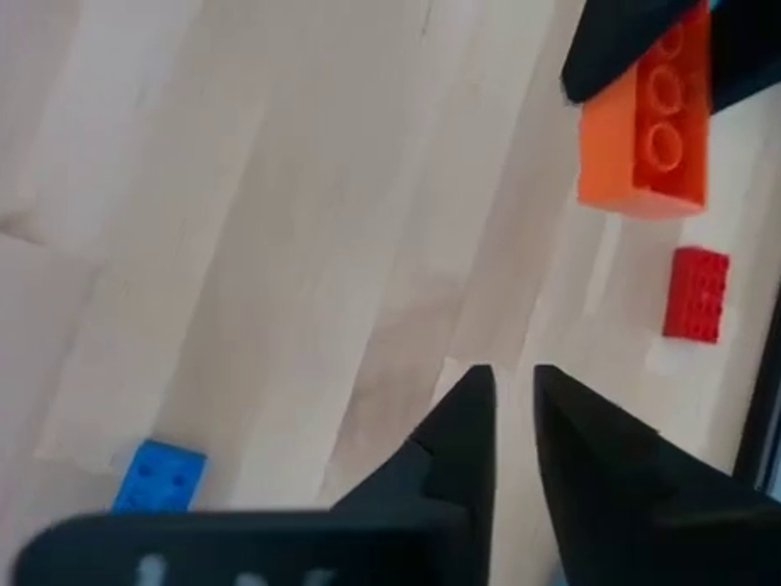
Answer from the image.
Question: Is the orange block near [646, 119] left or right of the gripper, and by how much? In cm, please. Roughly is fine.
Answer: Something like 4 cm right.

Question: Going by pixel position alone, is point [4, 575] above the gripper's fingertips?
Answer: No.

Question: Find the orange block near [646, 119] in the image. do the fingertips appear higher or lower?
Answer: The fingertips are lower in the image.

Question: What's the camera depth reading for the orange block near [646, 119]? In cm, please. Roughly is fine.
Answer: The orange block near [646, 119] sits about 15 cm away.

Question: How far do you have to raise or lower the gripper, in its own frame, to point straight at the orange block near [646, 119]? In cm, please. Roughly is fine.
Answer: It's 5 cm up.

